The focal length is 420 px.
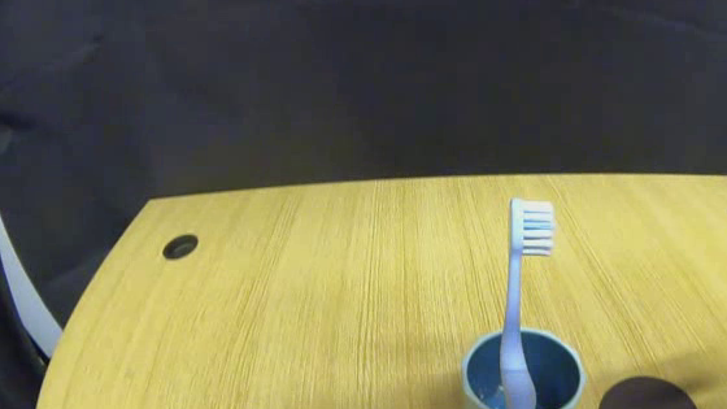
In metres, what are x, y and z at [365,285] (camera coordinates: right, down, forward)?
(0.000, 0.100, 0.455)

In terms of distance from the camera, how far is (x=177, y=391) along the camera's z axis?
358mm

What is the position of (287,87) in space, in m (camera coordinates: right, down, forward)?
(-0.112, -0.175, 0.538)

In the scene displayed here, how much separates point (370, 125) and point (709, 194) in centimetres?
56.7

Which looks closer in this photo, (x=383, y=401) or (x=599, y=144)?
(x=383, y=401)

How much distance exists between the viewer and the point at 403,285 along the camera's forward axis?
44.6cm

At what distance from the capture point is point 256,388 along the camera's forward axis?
352mm

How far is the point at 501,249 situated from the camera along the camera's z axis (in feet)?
1.553

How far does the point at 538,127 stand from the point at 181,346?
1.842 feet

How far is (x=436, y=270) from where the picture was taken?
46.0cm

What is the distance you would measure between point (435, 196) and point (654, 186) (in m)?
0.361

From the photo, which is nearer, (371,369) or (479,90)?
(371,369)

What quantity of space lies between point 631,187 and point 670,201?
0.228 ft

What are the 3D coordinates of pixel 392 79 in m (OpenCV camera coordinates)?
(0.028, -0.183, 0.524)

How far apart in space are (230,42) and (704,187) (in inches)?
31.02

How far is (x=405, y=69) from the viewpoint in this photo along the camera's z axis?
0.513 metres

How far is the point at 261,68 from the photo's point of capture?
1.711ft

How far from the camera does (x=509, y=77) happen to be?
506 millimetres

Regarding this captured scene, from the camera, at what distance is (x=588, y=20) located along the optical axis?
1.432 feet

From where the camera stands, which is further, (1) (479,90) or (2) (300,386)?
(1) (479,90)

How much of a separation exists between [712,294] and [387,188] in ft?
1.551
